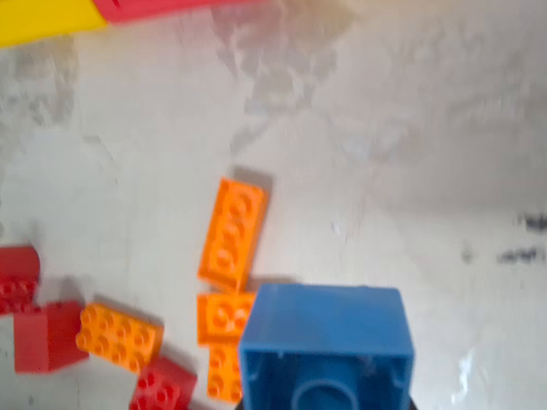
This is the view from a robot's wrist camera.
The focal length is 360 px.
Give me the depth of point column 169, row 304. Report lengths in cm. 27.1
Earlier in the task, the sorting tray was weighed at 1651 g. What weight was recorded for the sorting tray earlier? 1651 g
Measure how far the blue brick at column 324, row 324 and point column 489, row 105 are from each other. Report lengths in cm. 18.2
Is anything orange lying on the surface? Yes
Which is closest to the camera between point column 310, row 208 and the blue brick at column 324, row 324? blue brick at column 324, row 324
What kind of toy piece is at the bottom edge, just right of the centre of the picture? Brick
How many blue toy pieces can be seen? One
